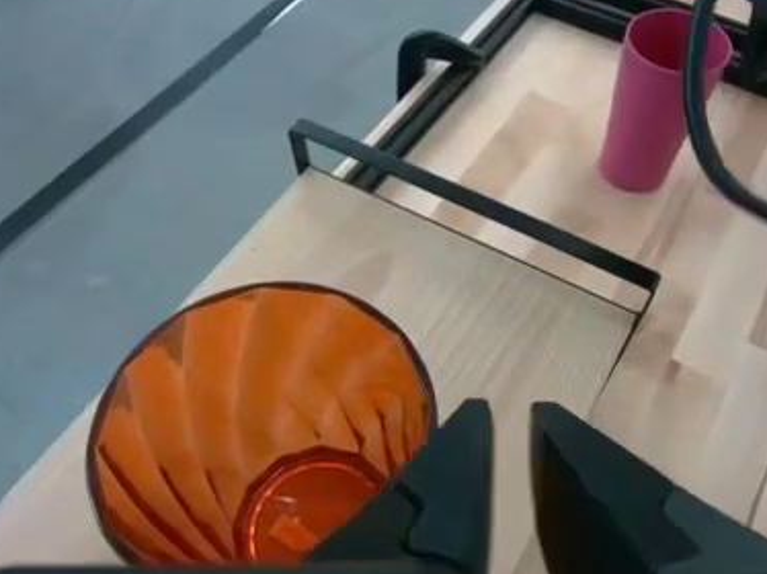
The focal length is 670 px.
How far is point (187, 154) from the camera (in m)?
1.751
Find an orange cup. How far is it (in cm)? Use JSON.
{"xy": [265, 417], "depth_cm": 24.0}
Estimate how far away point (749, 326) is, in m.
0.504
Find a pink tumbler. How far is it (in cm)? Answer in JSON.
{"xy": [647, 121], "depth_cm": 50.7}
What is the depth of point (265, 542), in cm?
25.2
